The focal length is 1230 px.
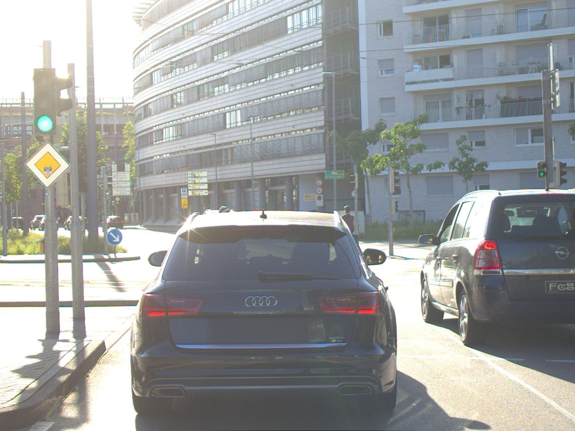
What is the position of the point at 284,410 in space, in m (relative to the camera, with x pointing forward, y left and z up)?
(7.89, 0.02, -1.24)

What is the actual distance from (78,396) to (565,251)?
4.80 meters

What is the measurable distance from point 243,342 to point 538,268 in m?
4.92

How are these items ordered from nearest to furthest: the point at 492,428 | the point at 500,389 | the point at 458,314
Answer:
the point at 492,428, the point at 500,389, the point at 458,314

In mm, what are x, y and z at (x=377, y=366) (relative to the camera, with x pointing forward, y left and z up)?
(7551, -552, -923)

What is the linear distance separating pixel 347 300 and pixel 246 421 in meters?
1.11

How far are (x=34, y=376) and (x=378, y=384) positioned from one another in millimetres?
3640

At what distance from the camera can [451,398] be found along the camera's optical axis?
31.1 ft

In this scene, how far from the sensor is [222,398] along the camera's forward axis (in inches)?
294

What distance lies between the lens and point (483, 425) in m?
8.32

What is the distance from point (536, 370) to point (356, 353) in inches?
156

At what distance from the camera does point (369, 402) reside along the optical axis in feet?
25.3

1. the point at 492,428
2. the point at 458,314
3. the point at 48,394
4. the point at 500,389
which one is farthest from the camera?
the point at 458,314

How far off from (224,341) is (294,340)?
53 cm

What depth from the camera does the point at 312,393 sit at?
745cm

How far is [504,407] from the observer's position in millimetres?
9077

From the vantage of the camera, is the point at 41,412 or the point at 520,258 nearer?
the point at 41,412

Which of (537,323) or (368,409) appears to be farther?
(537,323)

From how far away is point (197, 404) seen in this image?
751cm

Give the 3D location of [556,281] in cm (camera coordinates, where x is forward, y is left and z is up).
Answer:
(1169, -256, -62)

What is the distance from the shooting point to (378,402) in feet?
25.4

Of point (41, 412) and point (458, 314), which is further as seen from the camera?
point (458, 314)

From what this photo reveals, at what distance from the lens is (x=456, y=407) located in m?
9.13
